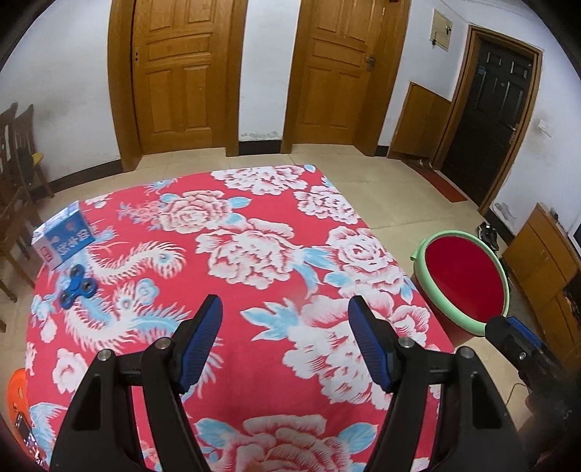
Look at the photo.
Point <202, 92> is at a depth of 1.38 m.
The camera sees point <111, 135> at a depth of 1.16 m.
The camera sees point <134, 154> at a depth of 1.45 m.
